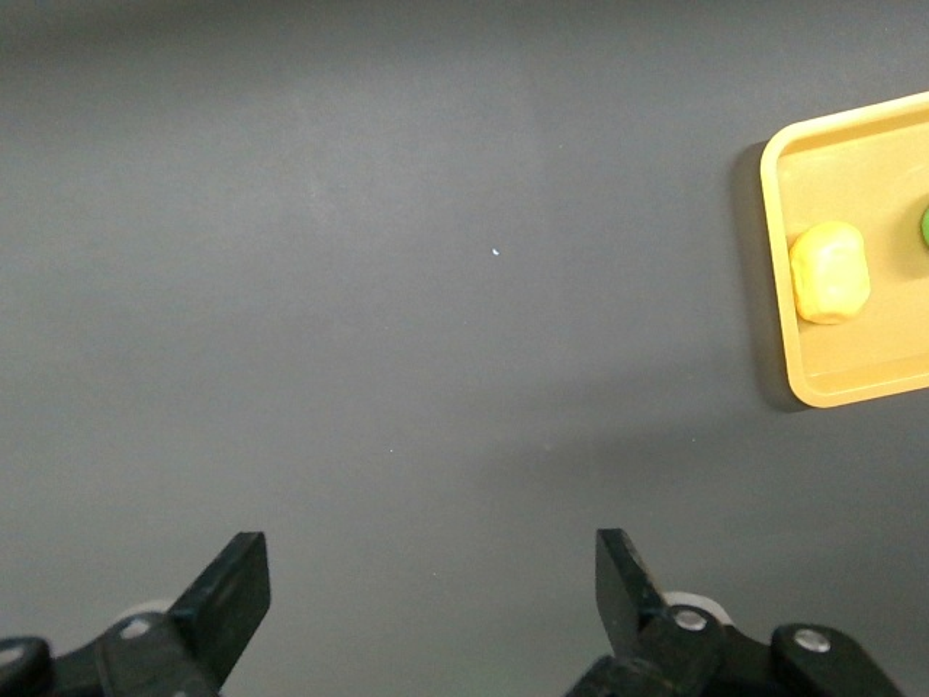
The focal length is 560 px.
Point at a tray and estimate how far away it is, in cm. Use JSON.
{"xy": [871, 372], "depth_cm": 54.1}
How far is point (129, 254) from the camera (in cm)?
54.7
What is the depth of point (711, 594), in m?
0.59
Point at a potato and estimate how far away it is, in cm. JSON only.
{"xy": [828, 272], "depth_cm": 48.4}
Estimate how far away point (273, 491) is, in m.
0.58
